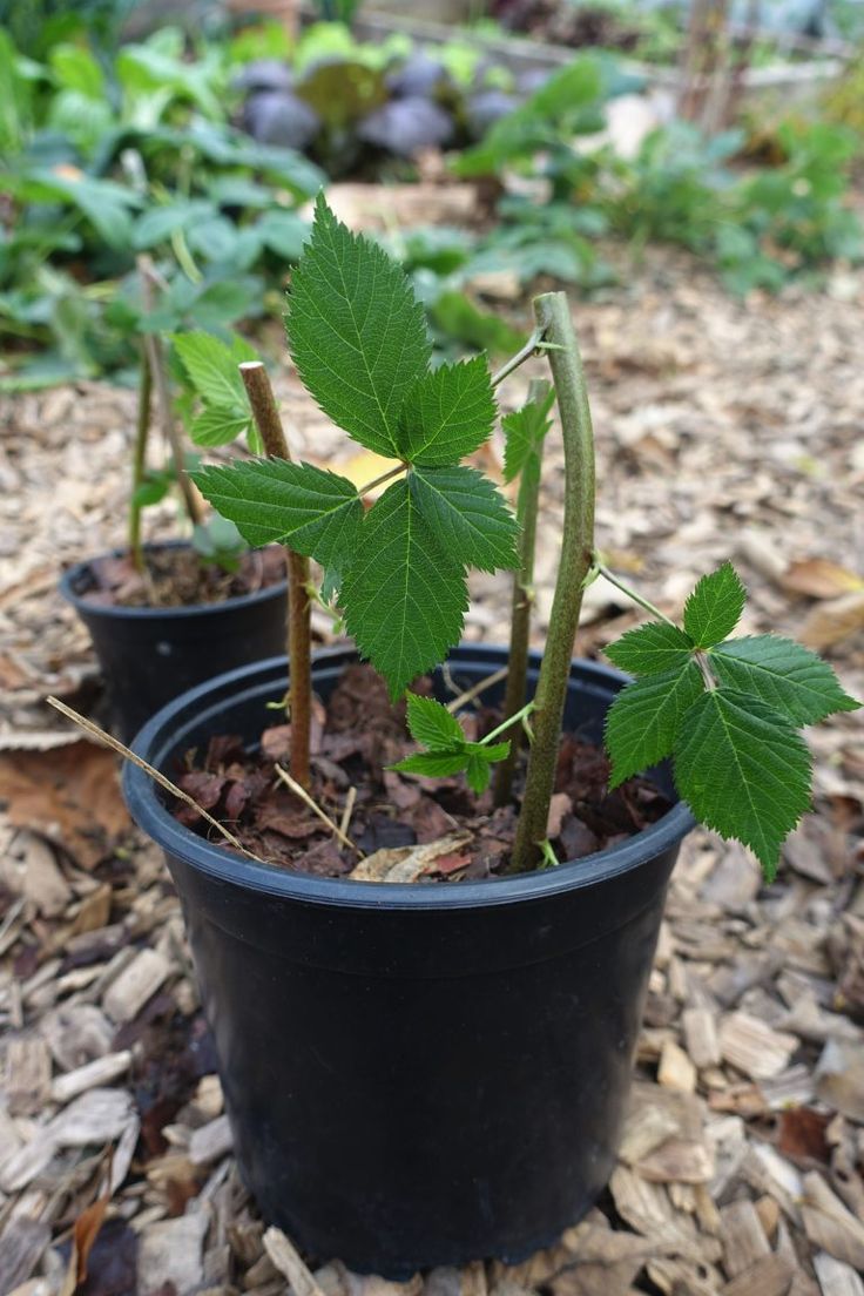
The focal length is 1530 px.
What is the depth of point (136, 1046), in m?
0.717
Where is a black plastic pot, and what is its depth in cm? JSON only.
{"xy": [414, 1014], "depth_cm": 52.2}
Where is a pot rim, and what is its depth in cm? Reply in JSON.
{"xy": [360, 889], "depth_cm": 49.2}
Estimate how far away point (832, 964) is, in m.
0.761
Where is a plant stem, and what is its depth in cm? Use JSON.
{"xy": [567, 573], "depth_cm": 49.6}
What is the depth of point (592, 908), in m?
0.515
